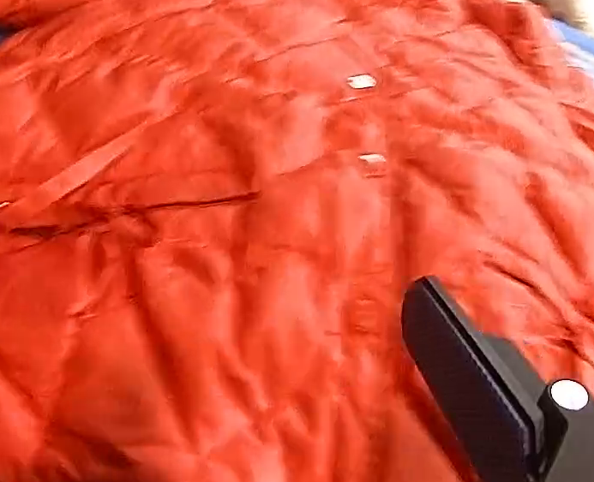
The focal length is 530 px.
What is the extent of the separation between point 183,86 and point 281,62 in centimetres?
8.0

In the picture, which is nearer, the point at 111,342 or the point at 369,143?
the point at 111,342

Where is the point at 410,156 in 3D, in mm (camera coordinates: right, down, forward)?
(72, -50, 323)

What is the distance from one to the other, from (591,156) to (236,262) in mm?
330

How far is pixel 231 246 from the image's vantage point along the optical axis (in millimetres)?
247

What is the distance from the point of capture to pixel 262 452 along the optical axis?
20.8cm

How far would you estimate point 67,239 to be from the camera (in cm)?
22.1

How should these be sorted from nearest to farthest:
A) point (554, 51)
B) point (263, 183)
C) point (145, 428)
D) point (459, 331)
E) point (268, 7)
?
point (459, 331) → point (145, 428) → point (263, 183) → point (268, 7) → point (554, 51)

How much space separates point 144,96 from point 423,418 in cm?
22.8

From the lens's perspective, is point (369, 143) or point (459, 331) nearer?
point (459, 331)

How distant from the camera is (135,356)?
0.203 metres

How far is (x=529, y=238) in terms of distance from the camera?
310mm

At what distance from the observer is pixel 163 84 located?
0.970 feet

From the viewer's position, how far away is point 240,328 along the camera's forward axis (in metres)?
0.225

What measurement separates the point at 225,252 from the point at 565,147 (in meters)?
0.302

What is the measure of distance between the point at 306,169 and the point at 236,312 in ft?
0.318

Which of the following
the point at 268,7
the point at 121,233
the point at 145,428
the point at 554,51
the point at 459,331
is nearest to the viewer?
the point at 459,331

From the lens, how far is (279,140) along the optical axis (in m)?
0.291

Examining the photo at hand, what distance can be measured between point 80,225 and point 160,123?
0.264 ft

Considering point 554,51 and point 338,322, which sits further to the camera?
point 554,51

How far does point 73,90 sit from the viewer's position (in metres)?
0.271

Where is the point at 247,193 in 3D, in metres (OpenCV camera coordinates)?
(-0.025, -0.025, 0.268)

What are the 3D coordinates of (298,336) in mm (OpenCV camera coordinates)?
(2, 43, 236)
